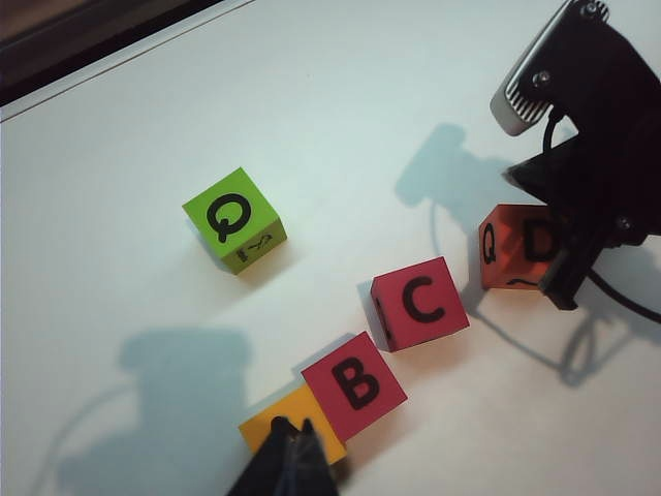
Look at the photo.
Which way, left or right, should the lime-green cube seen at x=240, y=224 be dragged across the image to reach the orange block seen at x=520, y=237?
right
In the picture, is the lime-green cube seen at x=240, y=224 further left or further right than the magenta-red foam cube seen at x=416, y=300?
left
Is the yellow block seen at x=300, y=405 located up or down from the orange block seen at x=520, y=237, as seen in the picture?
down
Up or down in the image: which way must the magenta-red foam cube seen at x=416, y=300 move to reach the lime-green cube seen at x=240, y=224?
up
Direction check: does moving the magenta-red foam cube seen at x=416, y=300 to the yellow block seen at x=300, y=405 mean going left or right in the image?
left
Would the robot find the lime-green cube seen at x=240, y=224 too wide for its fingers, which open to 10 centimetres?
no
